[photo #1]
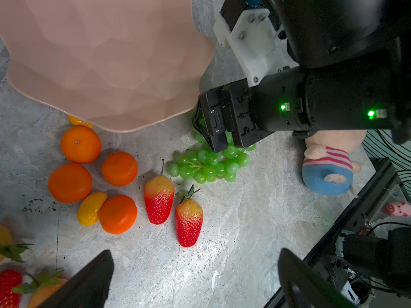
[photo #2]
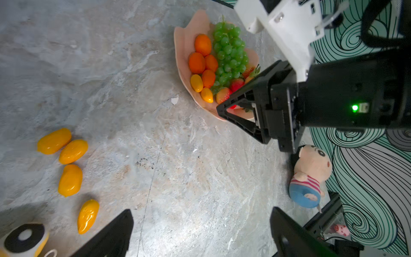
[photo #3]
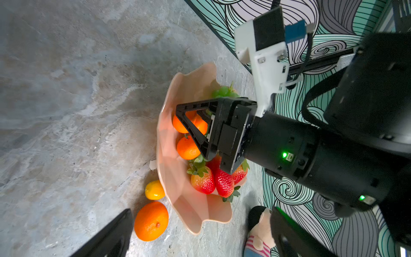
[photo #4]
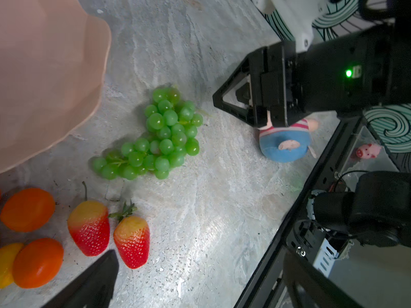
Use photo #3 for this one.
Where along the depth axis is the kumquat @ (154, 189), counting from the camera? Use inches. 8
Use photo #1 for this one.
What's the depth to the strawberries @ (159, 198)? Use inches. 9
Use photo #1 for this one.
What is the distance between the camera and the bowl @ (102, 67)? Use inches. 10
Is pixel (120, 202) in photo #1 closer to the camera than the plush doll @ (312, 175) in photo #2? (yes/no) yes
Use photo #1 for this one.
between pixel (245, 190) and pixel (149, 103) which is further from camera pixel (245, 190)
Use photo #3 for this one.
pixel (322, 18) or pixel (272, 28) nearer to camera pixel (272, 28)
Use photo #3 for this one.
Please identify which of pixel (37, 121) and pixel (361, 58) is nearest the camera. pixel (361, 58)
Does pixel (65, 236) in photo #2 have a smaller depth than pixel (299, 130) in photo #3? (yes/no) no
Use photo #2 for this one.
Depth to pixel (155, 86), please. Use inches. 12
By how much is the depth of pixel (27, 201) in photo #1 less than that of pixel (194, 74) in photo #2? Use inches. 5
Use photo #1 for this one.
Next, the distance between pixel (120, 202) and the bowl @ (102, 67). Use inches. 7
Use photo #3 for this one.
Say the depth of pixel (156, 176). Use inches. 9
